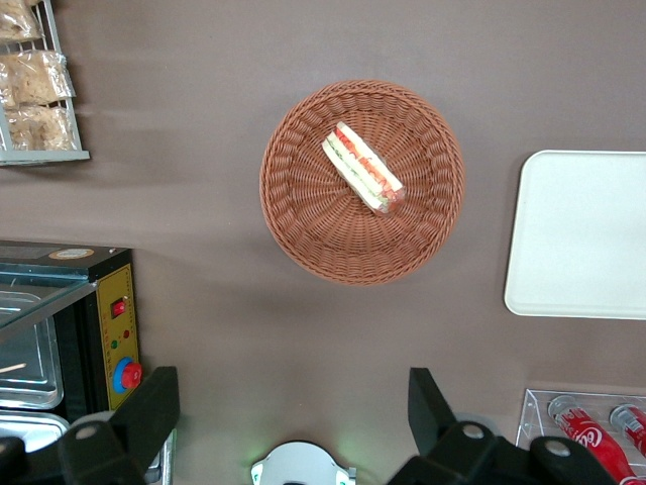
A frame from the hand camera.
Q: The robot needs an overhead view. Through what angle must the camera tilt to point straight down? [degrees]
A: 14
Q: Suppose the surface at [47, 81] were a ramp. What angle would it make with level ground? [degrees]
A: 7
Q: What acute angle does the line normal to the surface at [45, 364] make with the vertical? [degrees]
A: 11
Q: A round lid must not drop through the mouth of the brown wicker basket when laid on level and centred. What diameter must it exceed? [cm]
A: 28
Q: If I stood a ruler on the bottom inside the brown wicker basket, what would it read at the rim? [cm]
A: 5
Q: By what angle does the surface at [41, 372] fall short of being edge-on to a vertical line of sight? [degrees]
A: 85
